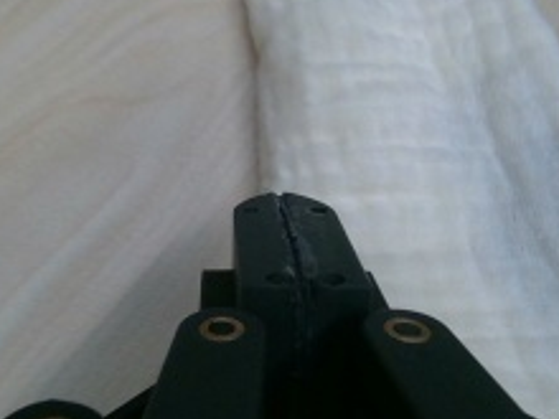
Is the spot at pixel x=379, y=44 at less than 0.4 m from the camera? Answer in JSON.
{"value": true}
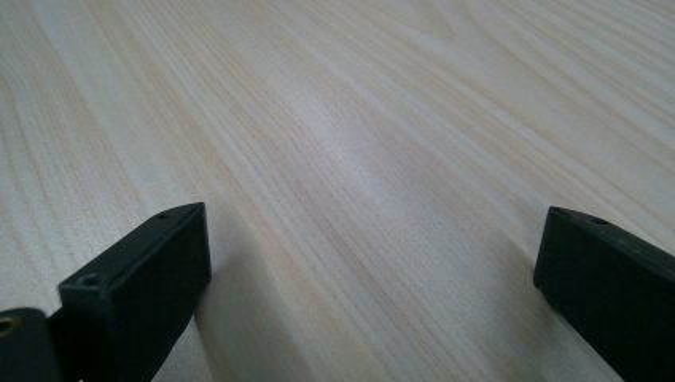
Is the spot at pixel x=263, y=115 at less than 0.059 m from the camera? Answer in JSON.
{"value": false}
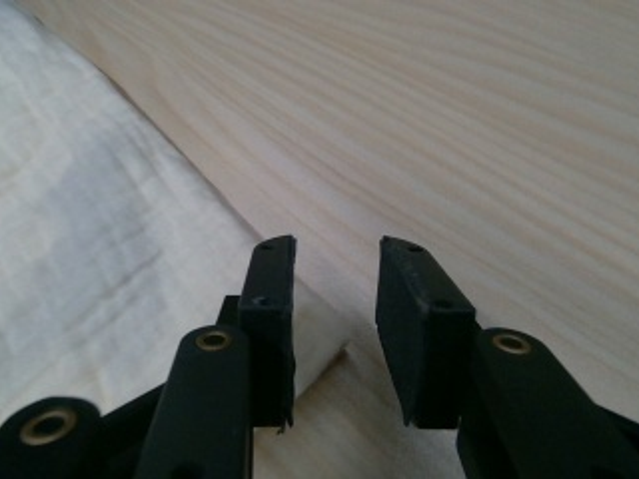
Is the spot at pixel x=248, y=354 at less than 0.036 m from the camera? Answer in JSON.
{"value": false}
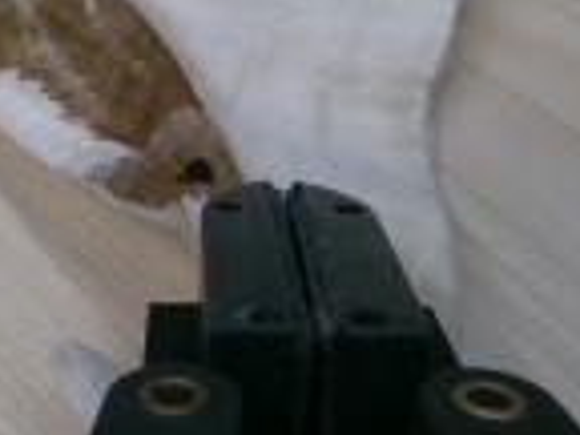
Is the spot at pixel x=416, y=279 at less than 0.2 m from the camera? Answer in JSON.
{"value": true}
